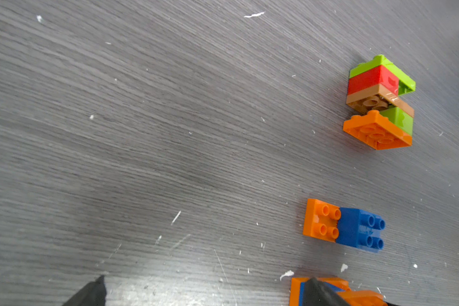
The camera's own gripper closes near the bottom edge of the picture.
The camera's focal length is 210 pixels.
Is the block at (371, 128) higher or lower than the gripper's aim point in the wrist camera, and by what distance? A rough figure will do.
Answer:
29 millimeters up
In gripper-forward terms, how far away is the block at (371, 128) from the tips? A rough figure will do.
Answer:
about 150 millimeters
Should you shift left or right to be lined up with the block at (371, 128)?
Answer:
right
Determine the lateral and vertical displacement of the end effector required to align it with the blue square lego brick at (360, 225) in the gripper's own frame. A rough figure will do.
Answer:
137 millimeters to the right, 32 millimeters down
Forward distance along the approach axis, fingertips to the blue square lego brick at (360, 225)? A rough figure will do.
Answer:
about 84 millimeters
